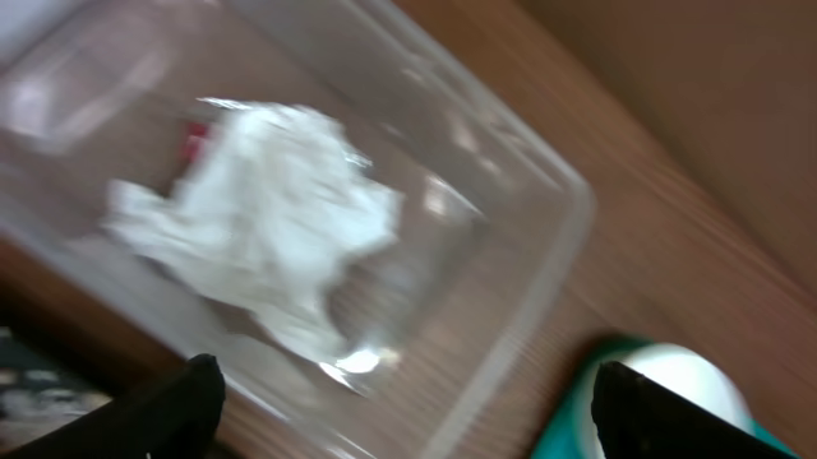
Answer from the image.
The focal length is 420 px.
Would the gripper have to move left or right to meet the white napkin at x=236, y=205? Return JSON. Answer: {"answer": "left"}
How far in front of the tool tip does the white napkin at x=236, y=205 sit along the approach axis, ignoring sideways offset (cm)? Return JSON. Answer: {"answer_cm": 14.8}
